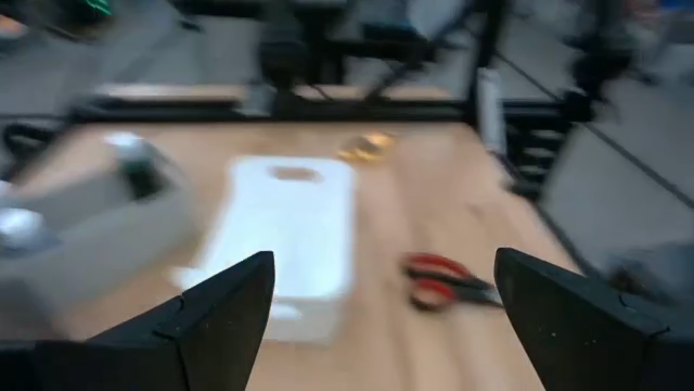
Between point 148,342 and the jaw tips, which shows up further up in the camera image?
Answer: the jaw tips
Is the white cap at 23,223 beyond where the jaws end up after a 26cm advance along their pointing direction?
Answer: nope
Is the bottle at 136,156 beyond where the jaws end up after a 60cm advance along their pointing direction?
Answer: nope
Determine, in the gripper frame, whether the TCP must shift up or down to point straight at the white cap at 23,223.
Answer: down
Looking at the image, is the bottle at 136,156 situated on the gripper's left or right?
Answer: left
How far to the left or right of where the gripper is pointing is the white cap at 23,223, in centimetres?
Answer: left 28.3
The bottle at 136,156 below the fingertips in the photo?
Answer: nope
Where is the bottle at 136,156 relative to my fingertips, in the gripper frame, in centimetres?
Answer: left 25.8, down 3.6, forward 29.8
